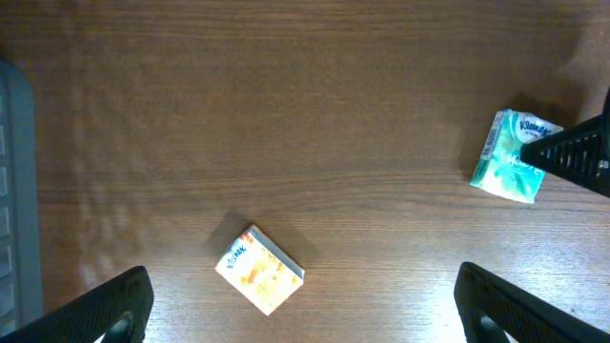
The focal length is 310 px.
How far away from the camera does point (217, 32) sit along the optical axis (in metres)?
0.296

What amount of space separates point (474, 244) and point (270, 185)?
8.59 inches

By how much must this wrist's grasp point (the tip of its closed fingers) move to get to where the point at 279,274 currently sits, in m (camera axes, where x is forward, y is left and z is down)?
(0.203, 0.024, 0.065)

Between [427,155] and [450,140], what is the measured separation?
27 millimetres

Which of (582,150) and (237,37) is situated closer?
(582,150)

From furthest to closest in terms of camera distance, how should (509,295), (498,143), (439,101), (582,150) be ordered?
1. (439,101)
2. (498,143)
3. (582,150)
4. (509,295)

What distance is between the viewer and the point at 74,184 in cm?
31.8

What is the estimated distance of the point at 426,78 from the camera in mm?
297

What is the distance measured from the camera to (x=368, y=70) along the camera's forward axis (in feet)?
0.975

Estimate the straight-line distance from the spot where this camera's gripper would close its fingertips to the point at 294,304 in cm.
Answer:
25.8

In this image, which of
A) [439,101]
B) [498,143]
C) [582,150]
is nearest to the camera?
[582,150]

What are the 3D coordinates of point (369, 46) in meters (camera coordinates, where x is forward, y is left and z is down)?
(0.294, -0.061, -0.120)

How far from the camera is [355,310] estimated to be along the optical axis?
1.080ft

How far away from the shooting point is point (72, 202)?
12.62 inches

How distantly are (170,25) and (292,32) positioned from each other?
118mm

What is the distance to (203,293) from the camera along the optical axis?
0.331m

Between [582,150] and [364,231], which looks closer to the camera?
[582,150]

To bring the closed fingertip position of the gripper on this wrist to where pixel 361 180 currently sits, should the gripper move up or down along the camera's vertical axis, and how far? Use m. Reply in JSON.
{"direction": "up", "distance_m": 0.025}

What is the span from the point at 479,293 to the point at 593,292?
14.15 inches

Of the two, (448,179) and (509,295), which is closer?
(509,295)

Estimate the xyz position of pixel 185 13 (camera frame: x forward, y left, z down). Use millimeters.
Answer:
(295, 115, -152)

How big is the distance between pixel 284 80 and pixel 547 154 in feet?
0.784

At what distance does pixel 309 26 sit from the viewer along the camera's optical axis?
0.293 m

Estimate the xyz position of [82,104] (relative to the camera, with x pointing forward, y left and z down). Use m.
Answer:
(0.308, 0.224, -0.068)

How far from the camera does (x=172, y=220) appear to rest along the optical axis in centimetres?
32.1

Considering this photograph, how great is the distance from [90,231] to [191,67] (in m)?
0.203

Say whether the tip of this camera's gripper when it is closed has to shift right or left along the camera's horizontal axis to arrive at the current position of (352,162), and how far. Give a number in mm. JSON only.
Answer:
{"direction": "right", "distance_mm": 47}
